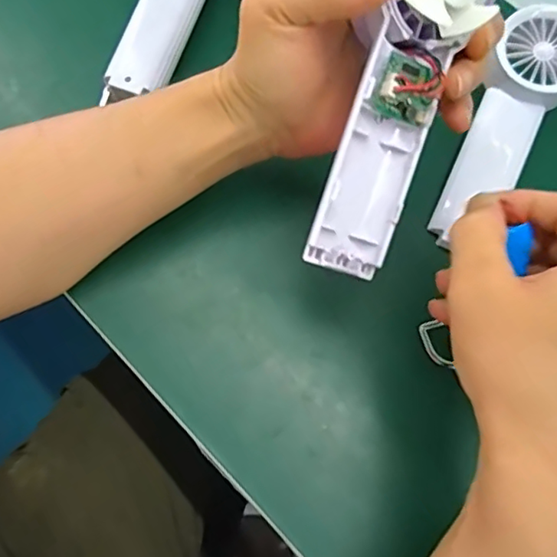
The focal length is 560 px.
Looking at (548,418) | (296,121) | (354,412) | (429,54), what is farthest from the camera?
(354,412)

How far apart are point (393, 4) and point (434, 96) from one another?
4.8 cm

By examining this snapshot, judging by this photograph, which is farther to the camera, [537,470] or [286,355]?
[286,355]

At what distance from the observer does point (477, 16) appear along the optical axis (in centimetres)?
26.0

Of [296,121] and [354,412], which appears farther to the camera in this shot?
[354,412]

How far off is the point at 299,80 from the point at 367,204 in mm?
74

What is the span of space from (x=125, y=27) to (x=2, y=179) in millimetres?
162

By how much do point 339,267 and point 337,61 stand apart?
0.360 ft

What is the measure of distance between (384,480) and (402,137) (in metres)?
0.193

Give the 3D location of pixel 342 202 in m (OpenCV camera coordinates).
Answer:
(0.032, -0.039, 0.288)

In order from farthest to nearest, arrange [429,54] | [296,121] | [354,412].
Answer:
[354,412]
[296,121]
[429,54]

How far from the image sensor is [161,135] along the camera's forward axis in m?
0.303

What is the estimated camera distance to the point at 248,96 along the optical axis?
0.295 meters

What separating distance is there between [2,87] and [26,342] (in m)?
0.740

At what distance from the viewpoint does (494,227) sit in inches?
10.22

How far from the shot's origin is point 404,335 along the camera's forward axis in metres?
0.362

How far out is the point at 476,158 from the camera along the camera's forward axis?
1.265 feet

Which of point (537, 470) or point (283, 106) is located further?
point (283, 106)

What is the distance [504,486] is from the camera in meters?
0.233

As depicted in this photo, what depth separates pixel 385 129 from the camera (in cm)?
28.6

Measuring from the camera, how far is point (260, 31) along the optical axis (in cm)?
27.1

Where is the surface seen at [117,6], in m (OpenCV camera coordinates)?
(-0.117, -0.198, 0.396)

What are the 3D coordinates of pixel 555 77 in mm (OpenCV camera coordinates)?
(181, -133, 376)
